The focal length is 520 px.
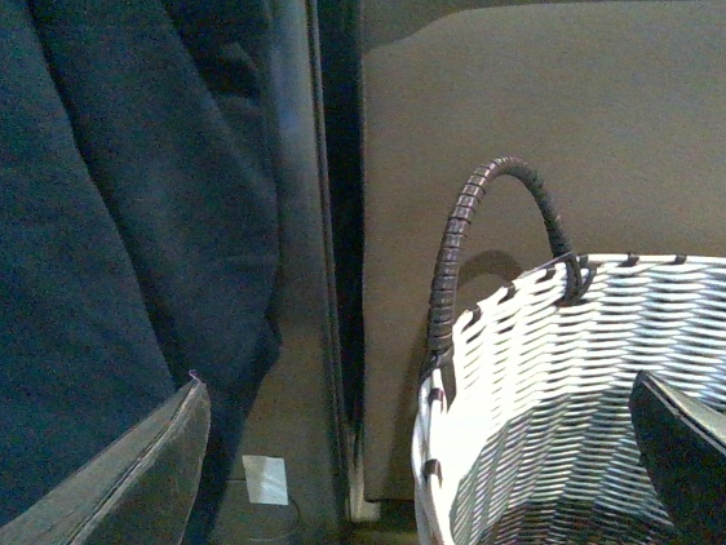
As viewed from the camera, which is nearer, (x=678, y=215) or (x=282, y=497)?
(x=678, y=215)

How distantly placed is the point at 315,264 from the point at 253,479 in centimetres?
25.6

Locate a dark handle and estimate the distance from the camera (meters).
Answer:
[455, 229], 0.238 meters

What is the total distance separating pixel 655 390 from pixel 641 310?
29.2 cm

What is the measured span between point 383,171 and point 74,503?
0.32m

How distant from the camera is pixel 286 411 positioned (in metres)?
0.45

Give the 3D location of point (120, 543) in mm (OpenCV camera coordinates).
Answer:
(-34, 38, 71)

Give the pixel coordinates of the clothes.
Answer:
(69, 216)

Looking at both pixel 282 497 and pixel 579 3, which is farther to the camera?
pixel 282 497

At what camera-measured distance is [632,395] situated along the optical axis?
9.7 centimetres

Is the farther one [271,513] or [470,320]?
[271,513]

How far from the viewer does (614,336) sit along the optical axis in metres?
0.36

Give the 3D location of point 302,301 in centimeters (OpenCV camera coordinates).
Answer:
(-4.6, 2.2, 39.3)

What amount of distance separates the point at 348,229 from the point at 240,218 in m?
0.11

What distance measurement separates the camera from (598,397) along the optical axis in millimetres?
383

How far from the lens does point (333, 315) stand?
1.350 feet

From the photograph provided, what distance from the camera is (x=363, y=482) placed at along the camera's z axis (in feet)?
1.77

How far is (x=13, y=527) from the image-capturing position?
2.53 inches

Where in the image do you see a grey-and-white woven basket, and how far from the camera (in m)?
[558,371], 0.365 m

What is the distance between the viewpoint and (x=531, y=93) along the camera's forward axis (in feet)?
1.05
